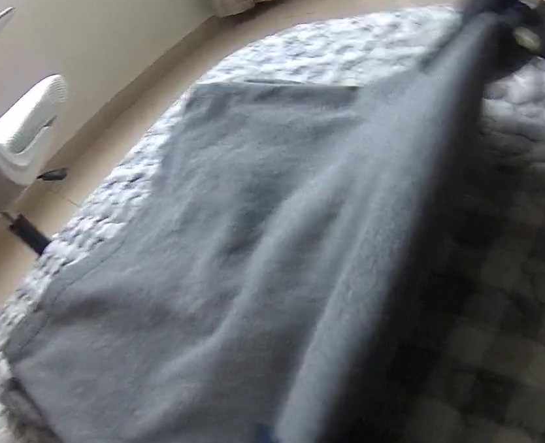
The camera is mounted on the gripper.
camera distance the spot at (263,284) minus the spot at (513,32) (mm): 59
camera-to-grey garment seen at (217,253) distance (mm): 250
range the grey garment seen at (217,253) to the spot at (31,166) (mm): 733
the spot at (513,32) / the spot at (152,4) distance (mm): 2479
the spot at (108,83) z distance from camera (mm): 2268
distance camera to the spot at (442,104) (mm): 152
